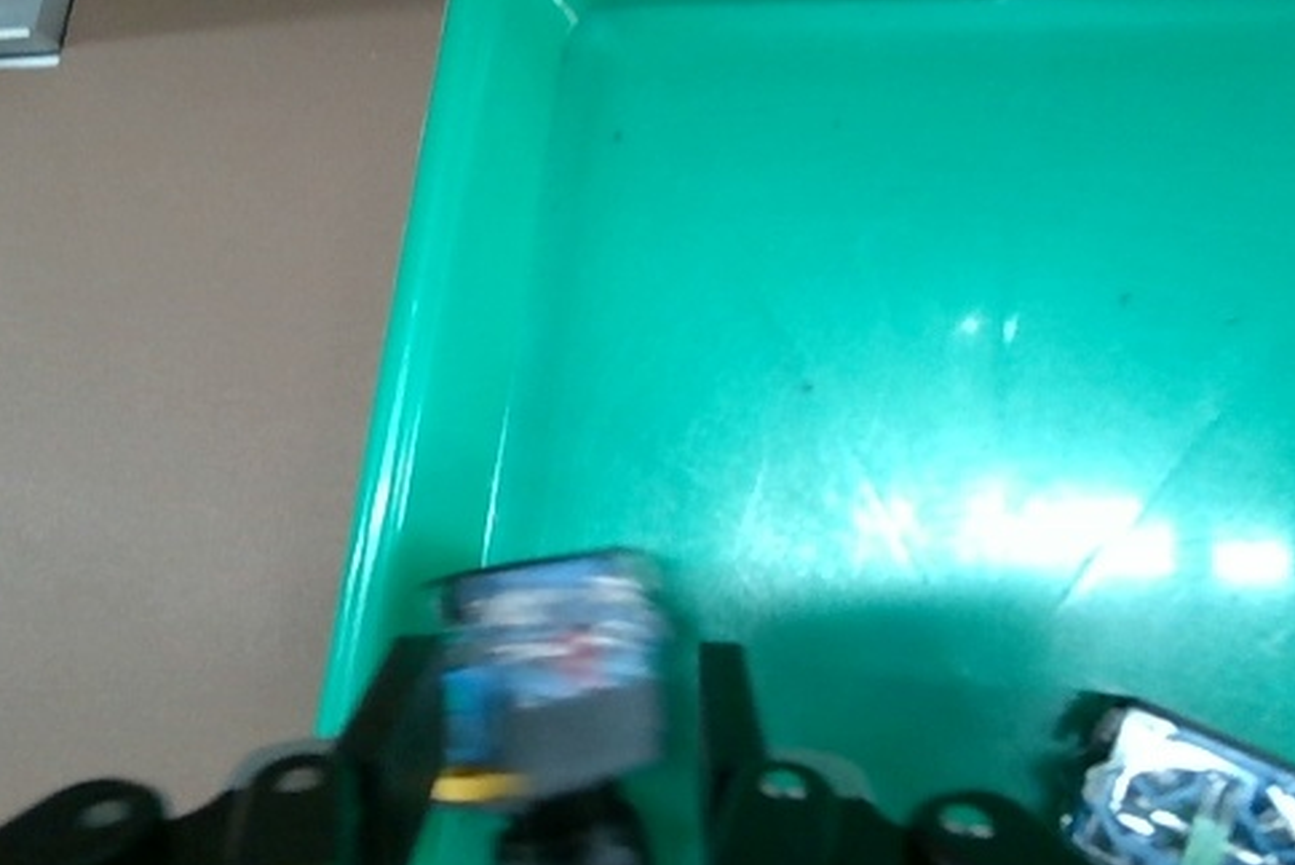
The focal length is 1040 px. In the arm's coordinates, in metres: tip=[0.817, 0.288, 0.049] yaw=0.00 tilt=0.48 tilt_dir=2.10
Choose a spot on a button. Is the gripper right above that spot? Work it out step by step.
Button: pixel (557, 678)
Spot straight below the gripper: (595, 698)
Error right in the picture ≈ -0.006 m
Error up in the picture ≈ 0.003 m
Picture right, in the arm's axes = (cos(yaw), sin(yaw)) = (cos(0.00), sin(0.00)) = (1.000, 0.000)
Picture up, in the arm's axes = (-sin(yaw), cos(yaw)) = (0.000, 1.000)
Move = error right * picture right + error up * picture up = -0.006 * (1.000, 0.000) + 0.003 * (0.000, 1.000) = (-0.006, 0.003) m
Goal = tip + move = (0.817, 0.288) + (-0.006, 0.003) = (0.811, 0.291) m
Length of the move = sqrt((-0.006)^2 + 0.003^2) = 0.007 m
Lined up (within 0.02 m)? 0.007 < 0.02, so yes
